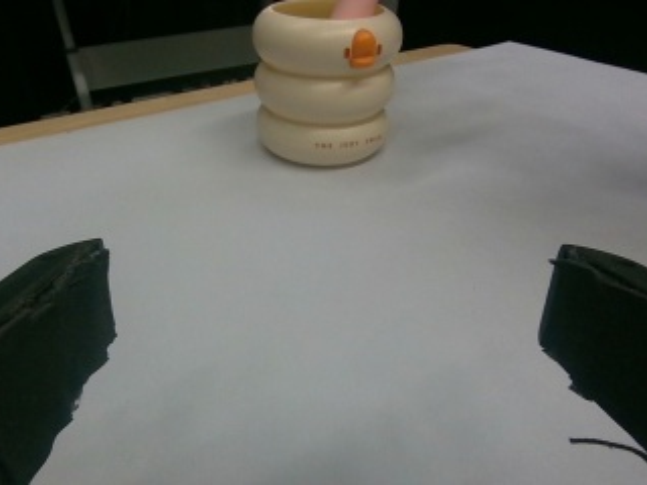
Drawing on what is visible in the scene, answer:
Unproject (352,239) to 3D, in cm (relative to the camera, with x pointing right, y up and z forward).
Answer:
(1.6, 0.2, 25.5)

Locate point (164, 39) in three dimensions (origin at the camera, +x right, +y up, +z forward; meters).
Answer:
(-0.603, 0.773, 1.606)

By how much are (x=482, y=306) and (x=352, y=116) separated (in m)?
0.15

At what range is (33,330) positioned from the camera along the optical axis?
2.38 inches

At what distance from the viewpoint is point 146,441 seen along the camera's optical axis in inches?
5.98

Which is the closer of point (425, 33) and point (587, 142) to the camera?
point (587, 142)

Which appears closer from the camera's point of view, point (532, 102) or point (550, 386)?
point (550, 386)

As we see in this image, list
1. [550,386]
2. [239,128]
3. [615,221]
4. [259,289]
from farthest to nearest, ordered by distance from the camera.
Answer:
[239,128], [615,221], [259,289], [550,386]

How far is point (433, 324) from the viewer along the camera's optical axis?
20.7 centimetres

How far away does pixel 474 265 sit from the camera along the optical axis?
0.799 ft

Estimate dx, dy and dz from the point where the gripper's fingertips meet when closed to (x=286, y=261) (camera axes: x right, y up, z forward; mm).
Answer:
(-21, -4, 123)

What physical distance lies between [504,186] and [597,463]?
195mm

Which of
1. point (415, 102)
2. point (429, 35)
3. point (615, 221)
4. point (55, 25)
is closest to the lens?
point (615, 221)

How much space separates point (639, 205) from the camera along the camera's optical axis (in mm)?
306

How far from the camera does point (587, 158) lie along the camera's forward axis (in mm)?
358

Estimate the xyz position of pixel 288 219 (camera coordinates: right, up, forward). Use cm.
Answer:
(-2.2, 1.4, 26.7)

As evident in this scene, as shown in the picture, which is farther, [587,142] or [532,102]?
[532,102]

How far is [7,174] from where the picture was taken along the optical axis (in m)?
0.29

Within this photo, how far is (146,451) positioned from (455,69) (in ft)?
1.72

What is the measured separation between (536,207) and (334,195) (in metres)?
0.13

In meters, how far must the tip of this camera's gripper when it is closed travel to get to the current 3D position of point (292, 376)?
0.08

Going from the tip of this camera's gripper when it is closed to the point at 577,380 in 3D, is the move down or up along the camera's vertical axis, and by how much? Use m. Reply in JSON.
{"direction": "down", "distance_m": 0.018}

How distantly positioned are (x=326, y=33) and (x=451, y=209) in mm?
134

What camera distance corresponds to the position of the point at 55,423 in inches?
2.58

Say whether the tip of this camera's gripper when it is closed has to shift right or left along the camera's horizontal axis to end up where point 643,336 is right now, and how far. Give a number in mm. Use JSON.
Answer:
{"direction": "right", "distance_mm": 48}

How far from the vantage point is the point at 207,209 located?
10.70 inches

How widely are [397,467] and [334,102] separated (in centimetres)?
21.7
